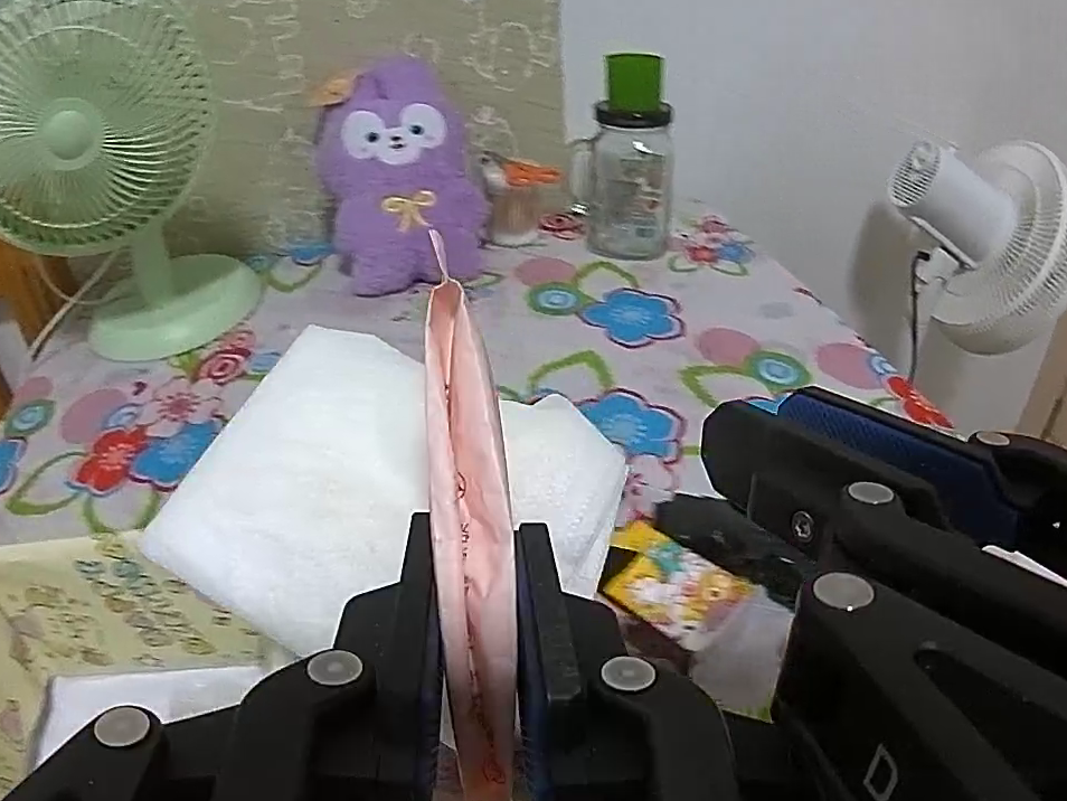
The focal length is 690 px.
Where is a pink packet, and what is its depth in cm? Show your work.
Position in the image: (466, 454)
Opposite edges: (431, 540), (514, 533)
Span in pixels = √((514 - 431)² + (540 - 533)²) = 83 px
True span ≈ 1.2 cm
Depth = focal length × true span / span in pixels = 690 × 1.2 / 83 = 10.0 cm
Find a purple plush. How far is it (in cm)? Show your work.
Position in the image: (393, 166)
Opposite edges: (331, 192), (465, 160)
Span in pixels = √((465 - 331)² + (192 - 160)²) = 138 px
True span ≈ 12.3 cm
Depth = focal length × true span / span in pixels = 690 × 12.3 / 138 = 61.5 cm
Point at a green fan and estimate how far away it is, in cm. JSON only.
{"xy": [75, 111], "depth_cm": 38.5}
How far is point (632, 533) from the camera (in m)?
0.325
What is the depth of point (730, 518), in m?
0.321
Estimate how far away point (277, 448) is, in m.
0.141
